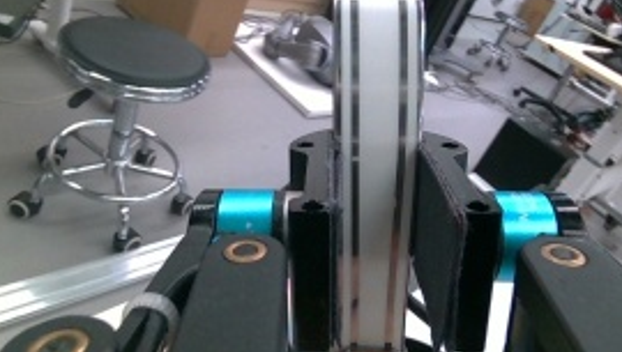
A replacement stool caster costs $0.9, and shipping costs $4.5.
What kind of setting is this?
It is a cluttered indoor workspace with a grey floor.
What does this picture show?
A black robotic gripper with bright blue parts holds an upright, pale object with dark stripes in a cluttered room with a round wheeled stool.
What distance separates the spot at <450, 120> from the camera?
Approximately 2.81m.
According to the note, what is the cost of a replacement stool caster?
$0.9
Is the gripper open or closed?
The gripper is closed around an object.
